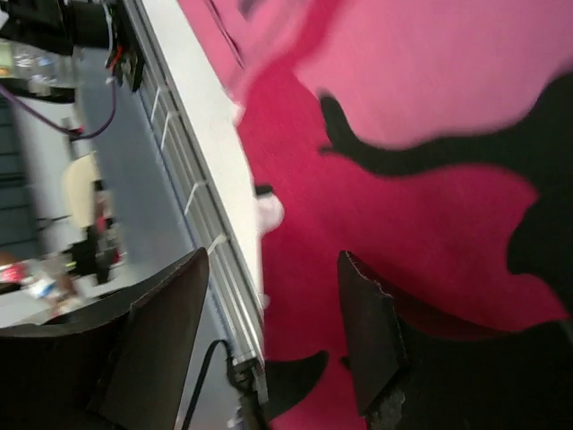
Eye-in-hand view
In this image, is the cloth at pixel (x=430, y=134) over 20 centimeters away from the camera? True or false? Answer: False.
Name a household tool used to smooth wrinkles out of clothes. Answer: An iron
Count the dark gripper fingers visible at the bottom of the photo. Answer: Two
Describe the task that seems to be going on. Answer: The gripper seems to be handling or reaching for a patterned fabric laid on a surface.
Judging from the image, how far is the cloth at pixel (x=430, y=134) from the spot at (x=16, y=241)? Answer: About 235.9 centimeters.
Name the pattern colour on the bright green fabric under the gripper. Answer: The fabric is pink and red, not green; its pattern is black.
